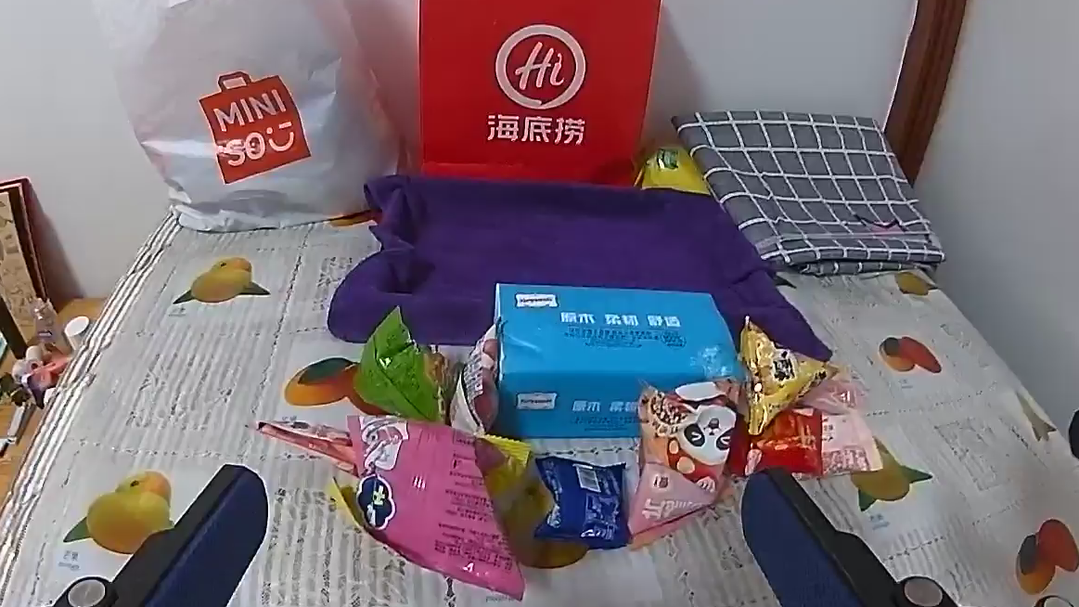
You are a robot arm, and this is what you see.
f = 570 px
### If the robot was trying to centre the white Miniso plastic bag located at column 245, row 83, did its aim overshoot to the left?
no

### Suppose I mirror this picture across its vertical axis. Would the white Miniso plastic bag located at column 245, row 83 then appear on the right or left?
right

